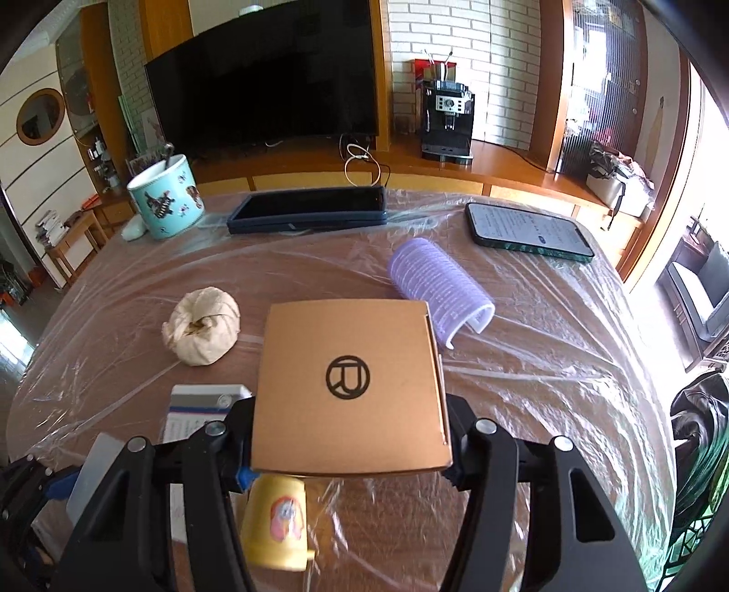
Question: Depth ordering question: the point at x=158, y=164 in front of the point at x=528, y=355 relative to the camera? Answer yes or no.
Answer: no

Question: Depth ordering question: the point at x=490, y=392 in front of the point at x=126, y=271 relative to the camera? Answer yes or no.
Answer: yes

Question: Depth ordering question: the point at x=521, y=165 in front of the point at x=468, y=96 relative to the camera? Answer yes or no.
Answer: no

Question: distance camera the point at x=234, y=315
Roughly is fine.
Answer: 178 millimeters

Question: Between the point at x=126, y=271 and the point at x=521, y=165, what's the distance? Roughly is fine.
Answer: 1507 millimeters

